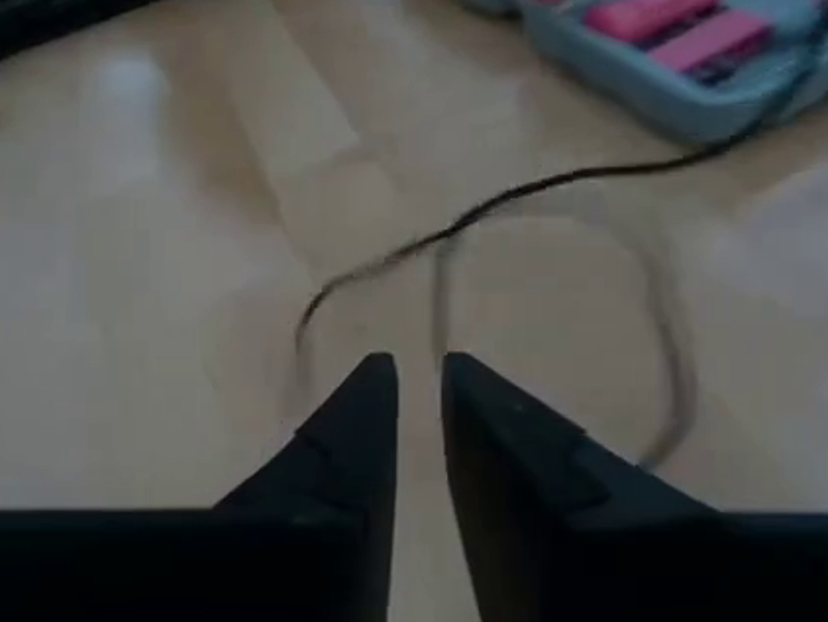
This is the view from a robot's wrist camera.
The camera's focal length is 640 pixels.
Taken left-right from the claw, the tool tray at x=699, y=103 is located ten centimetres to the right.
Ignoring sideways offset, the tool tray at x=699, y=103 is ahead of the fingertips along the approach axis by twelve centimetres.
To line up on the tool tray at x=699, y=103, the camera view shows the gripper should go up.
